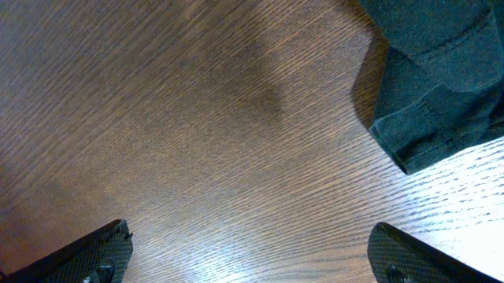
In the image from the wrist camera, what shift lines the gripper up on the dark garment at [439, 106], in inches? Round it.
right by 4 in / up by 1 in
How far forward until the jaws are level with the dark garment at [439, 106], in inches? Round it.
2 in
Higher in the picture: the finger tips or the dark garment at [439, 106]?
the dark garment at [439, 106]
